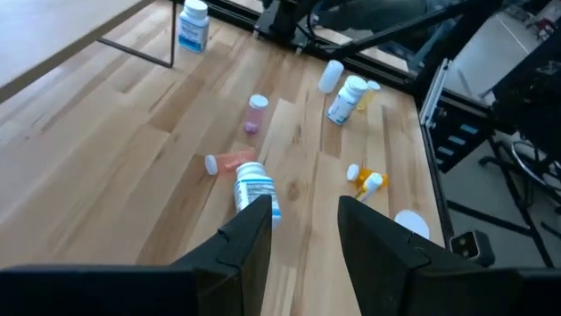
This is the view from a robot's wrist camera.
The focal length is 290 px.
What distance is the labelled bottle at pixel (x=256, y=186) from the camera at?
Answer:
The range from the camera to the labelled bottle at pixel (x=256, y=186) is 14.2 in.
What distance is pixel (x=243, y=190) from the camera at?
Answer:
The range from the camera to pixel (x=243, y=190) is 13.9 in.
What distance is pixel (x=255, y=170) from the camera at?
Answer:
The range from the camera to pixel (x=255, y=170) is 14.8 in.
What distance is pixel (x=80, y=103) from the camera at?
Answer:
The range from the camera to pixel (x=80, y=103) is 16.1 in.
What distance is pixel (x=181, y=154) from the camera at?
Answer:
The range from the camera to pixel (x=181, y=154) is 15.9 in.
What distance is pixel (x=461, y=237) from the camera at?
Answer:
The range from the camera to pixel (x=461, y=237) is 16.1 in.
